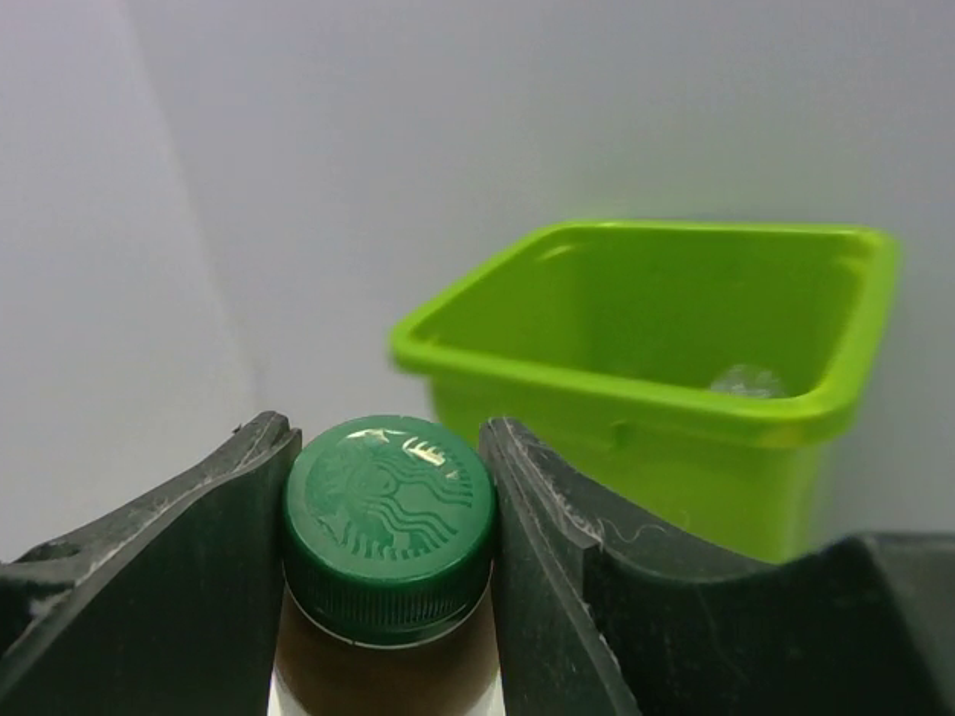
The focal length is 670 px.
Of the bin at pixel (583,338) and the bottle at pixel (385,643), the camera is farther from the bin.
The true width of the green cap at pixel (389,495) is 37 mm.
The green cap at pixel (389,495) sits 124 mm from the camera.
